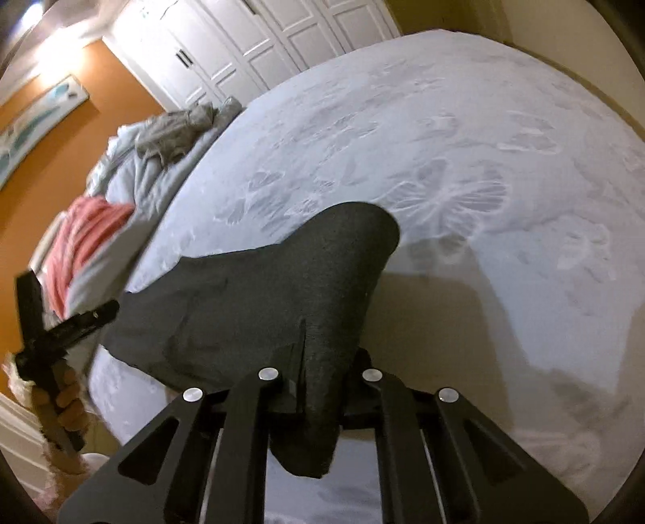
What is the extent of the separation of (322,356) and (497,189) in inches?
8.80

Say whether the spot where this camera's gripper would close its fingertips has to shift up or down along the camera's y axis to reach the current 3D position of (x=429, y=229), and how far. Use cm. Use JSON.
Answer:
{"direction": "up", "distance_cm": 6.6}

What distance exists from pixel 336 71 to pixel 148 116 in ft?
6.399

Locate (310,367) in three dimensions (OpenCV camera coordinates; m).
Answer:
(-0.004, 0.037, 0.083)

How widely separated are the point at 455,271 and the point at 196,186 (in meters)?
0.777

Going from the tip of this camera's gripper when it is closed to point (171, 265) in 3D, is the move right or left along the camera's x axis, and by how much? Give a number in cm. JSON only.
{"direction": "left", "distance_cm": 32.0}

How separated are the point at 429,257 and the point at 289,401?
0.542ft

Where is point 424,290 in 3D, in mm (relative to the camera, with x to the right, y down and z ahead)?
(79, 21, 180)

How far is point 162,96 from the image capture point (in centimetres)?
168.3

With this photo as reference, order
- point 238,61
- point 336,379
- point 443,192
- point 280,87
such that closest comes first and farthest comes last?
point 336,379 → point 443,192 → point 280,87 → point 238,61

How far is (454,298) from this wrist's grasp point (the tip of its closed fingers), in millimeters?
103

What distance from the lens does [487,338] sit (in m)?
0.135

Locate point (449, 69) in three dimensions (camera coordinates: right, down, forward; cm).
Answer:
(29.2, -44.2, 38.3)

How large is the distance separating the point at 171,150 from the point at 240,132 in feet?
1.646

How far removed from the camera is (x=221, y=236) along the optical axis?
15.63 inches

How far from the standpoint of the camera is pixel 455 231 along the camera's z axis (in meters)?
0.191

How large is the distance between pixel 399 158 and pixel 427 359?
237 millimetres

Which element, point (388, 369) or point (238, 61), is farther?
point (238, 61)

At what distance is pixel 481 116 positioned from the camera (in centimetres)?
25.2

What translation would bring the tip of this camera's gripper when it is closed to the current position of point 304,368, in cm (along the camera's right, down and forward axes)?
(-0.7, 0.2, -4.5)

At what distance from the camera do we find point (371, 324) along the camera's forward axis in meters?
0.187

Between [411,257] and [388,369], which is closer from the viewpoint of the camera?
[388,369]

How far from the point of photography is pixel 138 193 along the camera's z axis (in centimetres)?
88.8

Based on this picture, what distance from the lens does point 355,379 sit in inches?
3.15

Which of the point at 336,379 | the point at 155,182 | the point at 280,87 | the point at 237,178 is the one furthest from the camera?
the point at 280,87

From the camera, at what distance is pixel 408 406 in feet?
0.203
